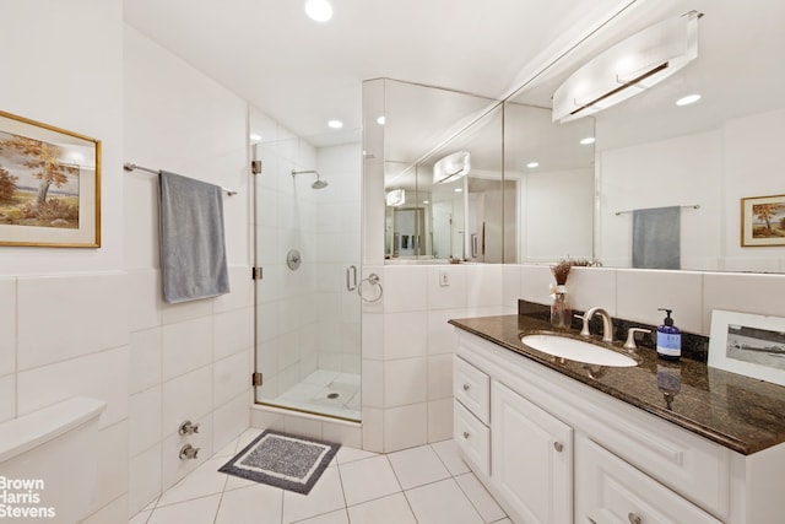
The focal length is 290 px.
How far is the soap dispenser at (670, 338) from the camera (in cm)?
111.3
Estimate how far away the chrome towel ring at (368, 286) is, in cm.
190.1
